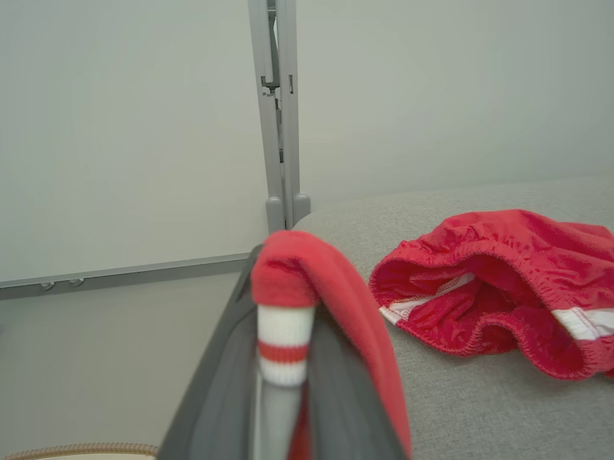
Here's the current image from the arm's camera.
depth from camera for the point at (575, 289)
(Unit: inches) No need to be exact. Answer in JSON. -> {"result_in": 9}
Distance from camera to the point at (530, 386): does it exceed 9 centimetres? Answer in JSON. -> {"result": true}
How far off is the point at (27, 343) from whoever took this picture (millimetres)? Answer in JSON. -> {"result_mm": 670}
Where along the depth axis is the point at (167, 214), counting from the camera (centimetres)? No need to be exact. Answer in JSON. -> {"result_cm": 72}
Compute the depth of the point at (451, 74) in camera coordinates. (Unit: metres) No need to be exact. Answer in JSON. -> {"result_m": 0.67}
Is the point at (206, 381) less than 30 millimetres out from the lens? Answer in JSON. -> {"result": false}
